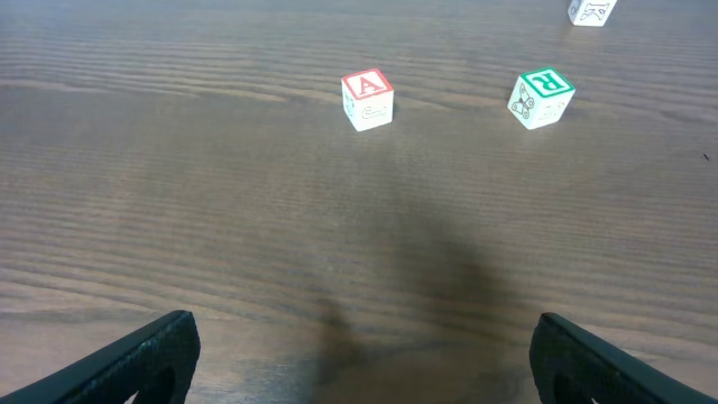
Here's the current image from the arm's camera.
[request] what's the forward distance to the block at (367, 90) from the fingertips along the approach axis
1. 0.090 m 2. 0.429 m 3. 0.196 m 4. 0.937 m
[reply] 3
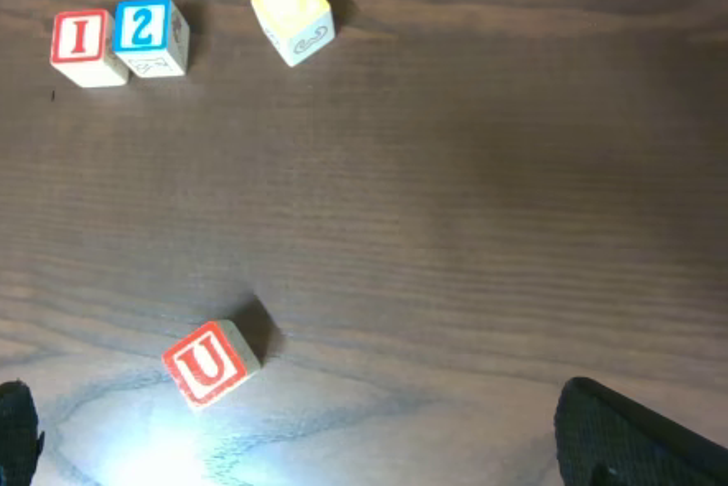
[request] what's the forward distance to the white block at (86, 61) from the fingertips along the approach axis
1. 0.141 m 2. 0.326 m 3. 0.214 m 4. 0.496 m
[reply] 3
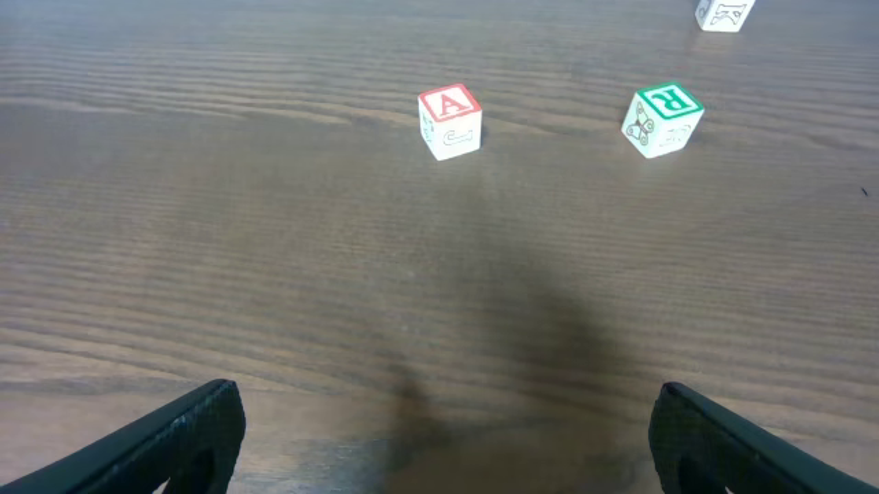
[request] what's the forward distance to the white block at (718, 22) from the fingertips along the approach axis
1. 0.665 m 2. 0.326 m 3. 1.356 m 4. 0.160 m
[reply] 2
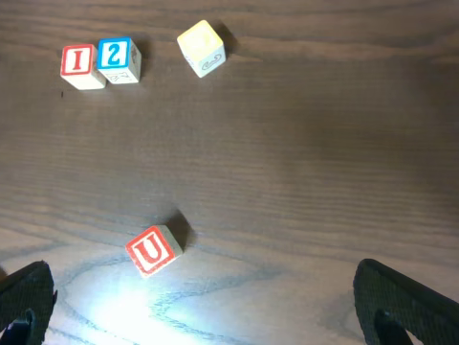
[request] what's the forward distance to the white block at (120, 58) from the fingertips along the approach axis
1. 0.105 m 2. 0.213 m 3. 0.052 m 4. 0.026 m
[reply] 2
